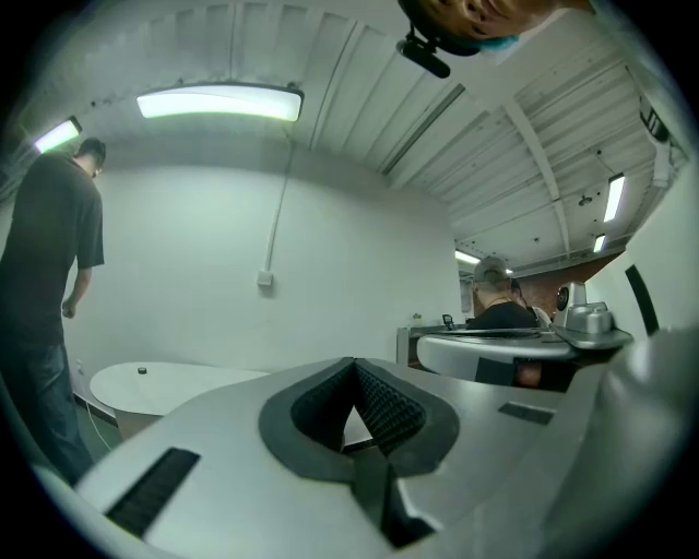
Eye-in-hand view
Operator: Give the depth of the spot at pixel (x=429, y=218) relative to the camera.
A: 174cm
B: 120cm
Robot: A: 174cm
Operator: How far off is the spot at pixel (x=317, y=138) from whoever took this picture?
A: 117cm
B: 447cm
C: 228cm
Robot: A: 117cm
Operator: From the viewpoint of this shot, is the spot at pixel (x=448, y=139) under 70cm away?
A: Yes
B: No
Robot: B: No
